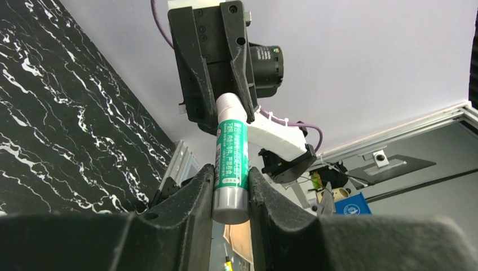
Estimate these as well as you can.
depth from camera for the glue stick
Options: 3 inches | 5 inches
5 inches

